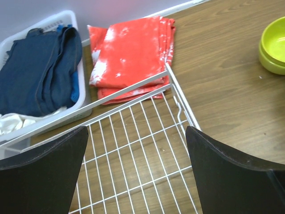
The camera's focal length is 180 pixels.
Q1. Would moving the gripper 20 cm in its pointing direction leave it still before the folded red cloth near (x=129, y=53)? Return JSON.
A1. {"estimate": true}

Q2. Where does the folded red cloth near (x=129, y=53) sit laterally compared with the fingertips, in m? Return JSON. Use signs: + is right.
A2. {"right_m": -0.032}

